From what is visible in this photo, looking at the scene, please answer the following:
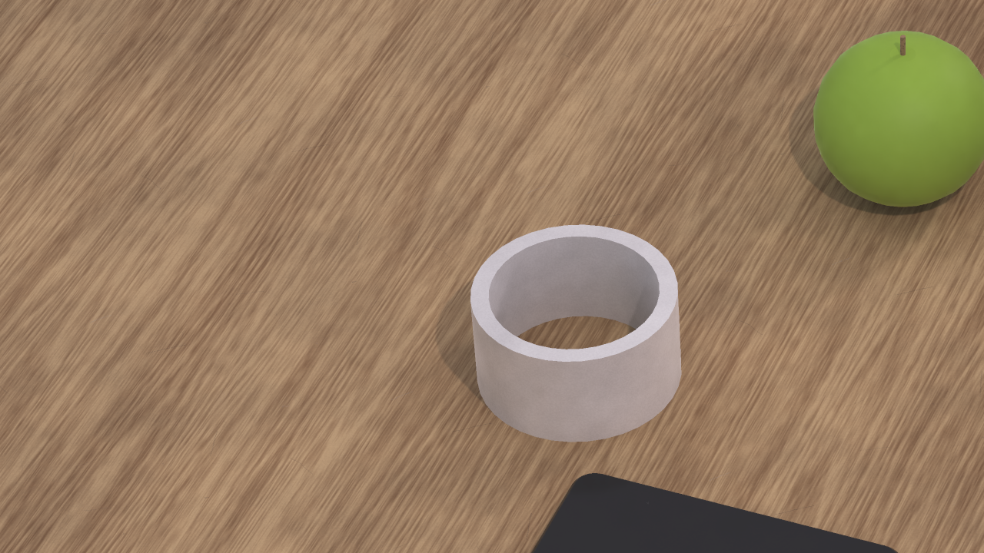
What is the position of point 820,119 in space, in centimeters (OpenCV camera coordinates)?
(15.2, -7.3, 206.8)

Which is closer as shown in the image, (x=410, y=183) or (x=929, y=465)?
(x=929, y=465)

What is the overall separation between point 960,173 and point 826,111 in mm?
68

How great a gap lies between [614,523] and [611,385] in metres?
0.07

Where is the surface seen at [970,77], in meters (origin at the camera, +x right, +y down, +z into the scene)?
(0.220, -0.091, 2.058)

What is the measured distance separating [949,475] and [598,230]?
7.75 inches

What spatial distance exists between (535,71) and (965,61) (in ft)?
0.76

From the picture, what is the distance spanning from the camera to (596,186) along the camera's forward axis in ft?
6.95

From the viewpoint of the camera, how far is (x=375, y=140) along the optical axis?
215.4cm

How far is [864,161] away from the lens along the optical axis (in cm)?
205.1

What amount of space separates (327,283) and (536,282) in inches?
4.23

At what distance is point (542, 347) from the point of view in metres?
1.96

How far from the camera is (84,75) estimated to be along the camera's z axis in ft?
7.24

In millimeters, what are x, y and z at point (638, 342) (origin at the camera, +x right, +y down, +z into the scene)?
(64, 29, 1961)

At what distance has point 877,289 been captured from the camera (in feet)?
6.72

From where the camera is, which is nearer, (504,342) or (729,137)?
(504,342)

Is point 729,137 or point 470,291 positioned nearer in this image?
point 470,291

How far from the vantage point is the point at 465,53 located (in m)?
2.20

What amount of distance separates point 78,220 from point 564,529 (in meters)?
0.33

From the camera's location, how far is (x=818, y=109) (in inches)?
81.55

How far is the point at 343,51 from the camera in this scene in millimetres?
2208
